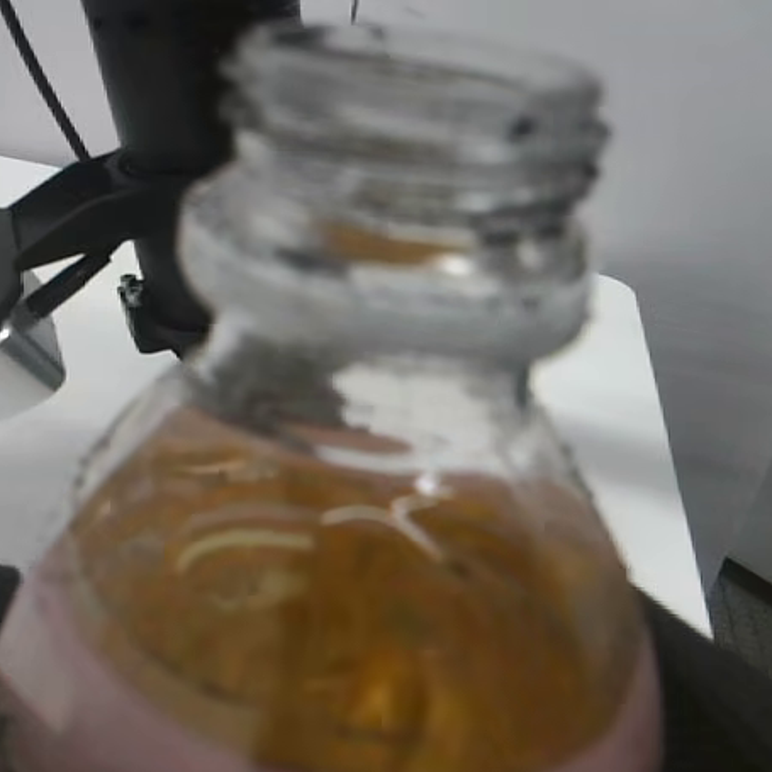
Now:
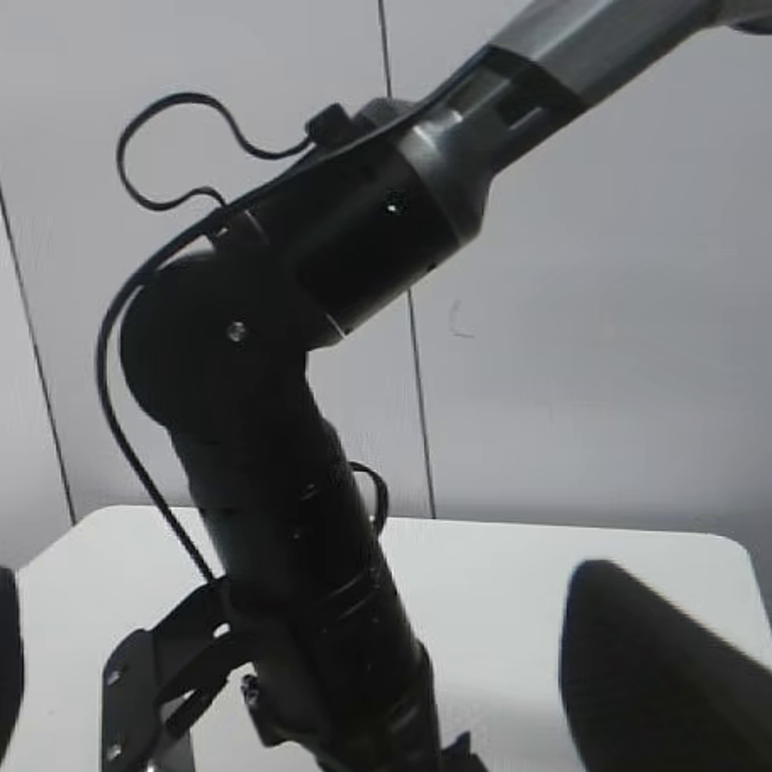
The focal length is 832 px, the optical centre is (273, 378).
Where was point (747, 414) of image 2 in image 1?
[677, 150]
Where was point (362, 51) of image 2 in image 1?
out of view
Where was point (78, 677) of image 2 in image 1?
out of view
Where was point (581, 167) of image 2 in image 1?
out of view
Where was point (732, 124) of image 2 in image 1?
out of view
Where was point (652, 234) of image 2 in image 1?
out of view
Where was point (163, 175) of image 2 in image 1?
out of view
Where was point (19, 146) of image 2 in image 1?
out of view
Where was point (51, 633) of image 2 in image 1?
out of view
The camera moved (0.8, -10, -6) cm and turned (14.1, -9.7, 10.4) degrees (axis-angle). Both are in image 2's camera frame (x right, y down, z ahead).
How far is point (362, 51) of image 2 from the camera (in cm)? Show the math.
Match in image 1: out of view, so can't triangulate
Depth ≈ 63.2 cm
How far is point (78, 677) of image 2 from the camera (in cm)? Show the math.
Match in image 1: out of view, so can't triangulate
Depth ≈ 55.9 cm
